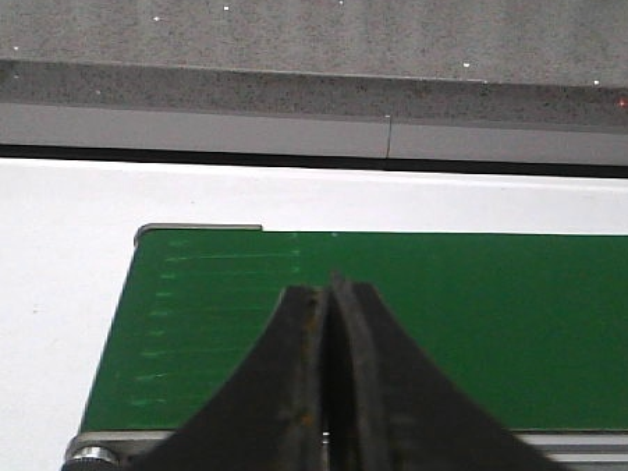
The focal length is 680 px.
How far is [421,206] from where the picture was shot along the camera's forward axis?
0.59 m

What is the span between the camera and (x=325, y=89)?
582 mm

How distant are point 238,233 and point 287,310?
33.2 centimetres

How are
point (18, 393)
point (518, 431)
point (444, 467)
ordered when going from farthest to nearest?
point (18, 393), point (518, 431), point (444, 467)

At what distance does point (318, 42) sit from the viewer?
2.066ft

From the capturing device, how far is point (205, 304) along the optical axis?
0.39 m

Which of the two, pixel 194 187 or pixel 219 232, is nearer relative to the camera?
pixel 219 232

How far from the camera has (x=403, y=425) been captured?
0.08 m

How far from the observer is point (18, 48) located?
23.24 inches

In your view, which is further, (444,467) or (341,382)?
(341,382)

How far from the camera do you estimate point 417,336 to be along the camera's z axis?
0.38m

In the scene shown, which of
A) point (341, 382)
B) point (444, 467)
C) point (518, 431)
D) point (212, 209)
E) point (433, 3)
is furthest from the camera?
point (433, 3)

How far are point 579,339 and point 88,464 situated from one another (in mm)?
256

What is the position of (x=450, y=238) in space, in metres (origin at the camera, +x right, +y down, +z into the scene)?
(0.089, 0.002, 0.447)

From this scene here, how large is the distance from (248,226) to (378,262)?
3.46 inches

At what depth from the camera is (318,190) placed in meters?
0.60

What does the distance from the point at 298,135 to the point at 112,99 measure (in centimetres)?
16.7

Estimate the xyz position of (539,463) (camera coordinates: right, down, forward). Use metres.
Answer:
(0.022, 0.022, 0.068)

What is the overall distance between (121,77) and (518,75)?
342 millimetres

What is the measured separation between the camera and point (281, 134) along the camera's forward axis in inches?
24.20

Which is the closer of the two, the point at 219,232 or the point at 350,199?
the point at 219,232

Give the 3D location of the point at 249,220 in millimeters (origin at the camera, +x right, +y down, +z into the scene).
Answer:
(-53, -12, 566)

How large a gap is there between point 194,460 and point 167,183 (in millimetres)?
554
